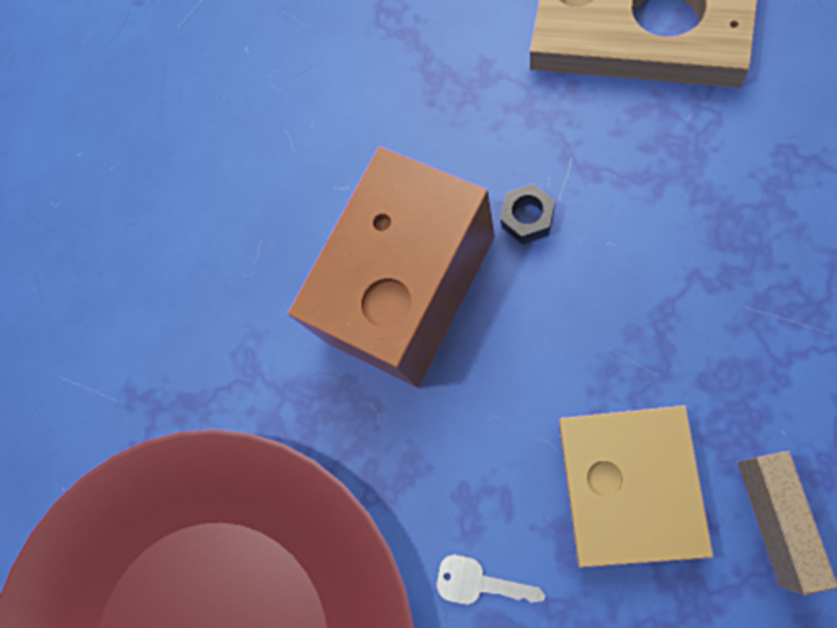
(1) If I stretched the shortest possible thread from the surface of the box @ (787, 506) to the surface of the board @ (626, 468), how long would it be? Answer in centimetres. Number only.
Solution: 2.2
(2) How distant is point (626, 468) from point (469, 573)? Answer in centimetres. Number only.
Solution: 8.9
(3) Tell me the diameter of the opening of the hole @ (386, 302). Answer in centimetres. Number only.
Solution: 2.3
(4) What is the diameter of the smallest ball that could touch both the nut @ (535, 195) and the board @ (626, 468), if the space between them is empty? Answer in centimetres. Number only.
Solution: 9.5
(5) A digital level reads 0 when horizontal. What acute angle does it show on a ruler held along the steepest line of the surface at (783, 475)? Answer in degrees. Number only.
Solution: 0
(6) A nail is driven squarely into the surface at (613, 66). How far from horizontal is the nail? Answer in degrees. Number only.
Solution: 1
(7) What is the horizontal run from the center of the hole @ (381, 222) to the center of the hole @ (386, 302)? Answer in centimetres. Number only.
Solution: 3.8
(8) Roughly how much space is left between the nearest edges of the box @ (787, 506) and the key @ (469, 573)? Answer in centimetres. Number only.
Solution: 10.2
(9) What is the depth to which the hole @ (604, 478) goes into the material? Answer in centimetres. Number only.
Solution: 0.5
